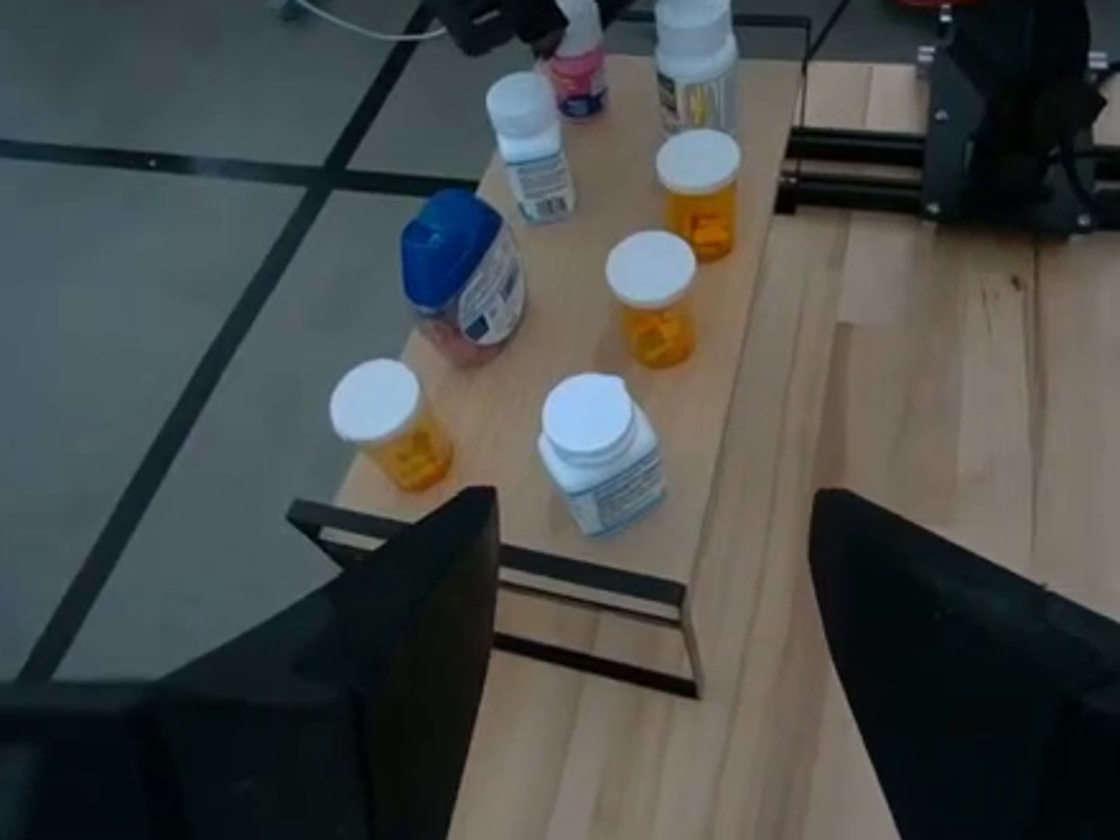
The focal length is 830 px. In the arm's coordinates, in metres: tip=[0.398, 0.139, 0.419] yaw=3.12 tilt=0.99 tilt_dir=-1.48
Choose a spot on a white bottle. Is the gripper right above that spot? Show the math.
White bottle: pixel (596, 444)
Spot straight below the gripper: below the picture
Gap right in the picture ≈ -0.043 m
Gap up in the picture ≈ 0.136 m
Picture right, in the arm's axes = (cos(yaw), sin(yaw)) = (cos(3.12), sin(3.12)) = (-1.000, 0.022)
Picture up, in the arm's axes = (-sin(yaw), cos(yaw)) = (-0.022, -1.000)
Move = gap right * picture right + gap up * picture up = -0.043 * (-1.000, 0.022) + 0.136 * (-0.022, -1.000) = (0.040, -0.137) m
Target = tip + move = (0.398, 0.139) + (0.040, -0.137) = (0.438, 0.002) m
Distance to move = sqrt(0.040^2 + (-0.137)^2) = 0.143 m
Lined up (within 0.02 m)? 0.143 >= 0.02, so no
